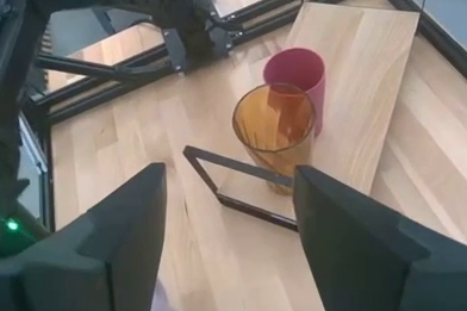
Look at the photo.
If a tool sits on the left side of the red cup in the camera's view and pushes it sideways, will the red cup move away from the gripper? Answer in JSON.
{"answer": "yes"}

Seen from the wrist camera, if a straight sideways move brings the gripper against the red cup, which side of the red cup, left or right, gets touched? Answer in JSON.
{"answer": "left"}

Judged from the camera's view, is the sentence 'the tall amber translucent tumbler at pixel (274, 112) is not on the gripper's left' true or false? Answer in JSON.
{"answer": "true"}

